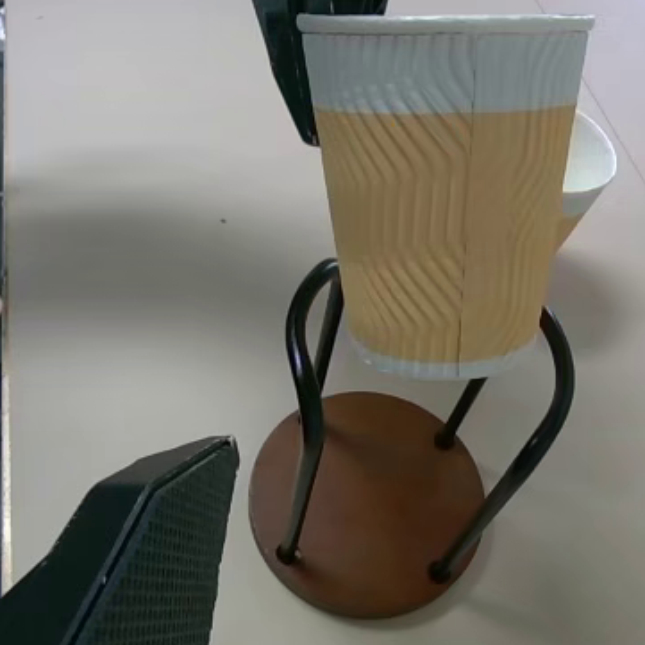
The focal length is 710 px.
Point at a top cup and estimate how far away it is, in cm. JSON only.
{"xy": [445, 115], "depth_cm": 15.6}
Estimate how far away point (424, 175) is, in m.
0.164
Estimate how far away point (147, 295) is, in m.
0.351
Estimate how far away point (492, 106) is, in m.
0.156
